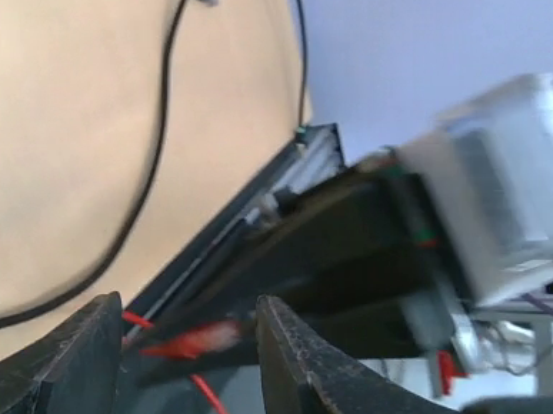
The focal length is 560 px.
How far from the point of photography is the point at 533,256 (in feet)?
0.464

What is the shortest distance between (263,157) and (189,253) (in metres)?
0.198

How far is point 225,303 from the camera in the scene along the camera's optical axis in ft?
0.679

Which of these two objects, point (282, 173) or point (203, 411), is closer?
point (203, 411)

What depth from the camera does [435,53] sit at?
0.767 meters

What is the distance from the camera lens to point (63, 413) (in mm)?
91

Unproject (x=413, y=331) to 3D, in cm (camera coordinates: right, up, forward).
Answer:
(4.2, -3.9, 17.8)

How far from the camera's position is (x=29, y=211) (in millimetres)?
348

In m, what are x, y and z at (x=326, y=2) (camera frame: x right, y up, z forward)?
(0.064, 0.273, 0.776)

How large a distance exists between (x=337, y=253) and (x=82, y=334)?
100 millimetres

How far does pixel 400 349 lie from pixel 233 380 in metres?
0.420

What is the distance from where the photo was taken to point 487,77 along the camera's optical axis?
0.760 m

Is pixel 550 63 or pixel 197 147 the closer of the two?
pixel 197 147

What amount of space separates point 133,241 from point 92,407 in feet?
1.113

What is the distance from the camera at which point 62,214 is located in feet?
1.228

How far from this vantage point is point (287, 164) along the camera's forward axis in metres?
0.740

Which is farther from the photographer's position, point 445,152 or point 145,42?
point 145,42

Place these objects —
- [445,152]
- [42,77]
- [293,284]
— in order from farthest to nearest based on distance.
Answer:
[42,77] > [293,284] > [445,152]

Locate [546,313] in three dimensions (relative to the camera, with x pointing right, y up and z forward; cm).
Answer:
(37.2, -14.9, 81.1)

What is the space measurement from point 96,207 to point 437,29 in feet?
1.748

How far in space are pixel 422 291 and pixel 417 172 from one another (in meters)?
0.038

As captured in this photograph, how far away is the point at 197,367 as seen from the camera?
0.212 meters

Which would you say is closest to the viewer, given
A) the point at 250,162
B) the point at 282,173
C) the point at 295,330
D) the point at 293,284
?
the point at 295,330
